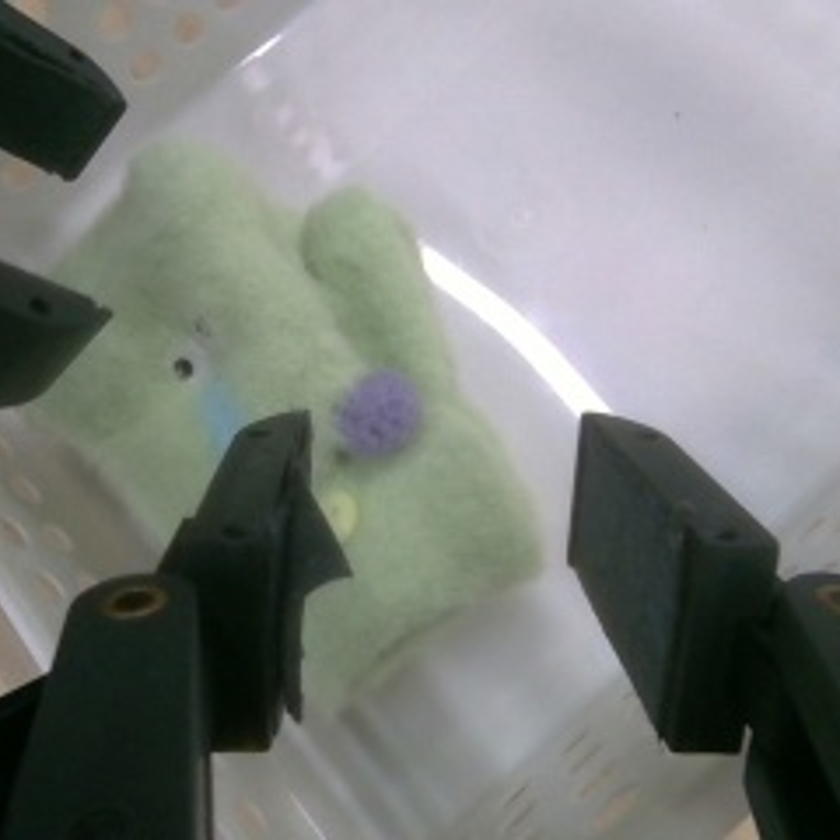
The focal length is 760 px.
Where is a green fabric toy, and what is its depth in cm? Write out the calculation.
Position in the image: (267, 302)
Edge pixels: (118, 207), (475, 596)
Size in pixels = sqrt((475 - 118)**2 + (596 - 207)**2) = 528 px
True size ~ 10.1 cm
Depth = focal length * true size / size in pixels = 760 * 10.1 / 528 = 14.5 cm
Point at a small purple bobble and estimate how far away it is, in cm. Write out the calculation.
Position in the image: (383, 404)
Edge pixels: (339, 428), (419, 401)
Size in pixels = sqrt((419 - 339)**2 + (428 - 401)**2) = 84 px
True size ~ 1.5 cm
Depth = focal length * true size / size in pixels = 760 * 1.5 / 84 = 13.6 cm
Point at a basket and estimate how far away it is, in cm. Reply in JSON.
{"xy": [757, 204], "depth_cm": 18.5}
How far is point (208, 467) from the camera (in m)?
0.149
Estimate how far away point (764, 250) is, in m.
0.182
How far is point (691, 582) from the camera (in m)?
0.071
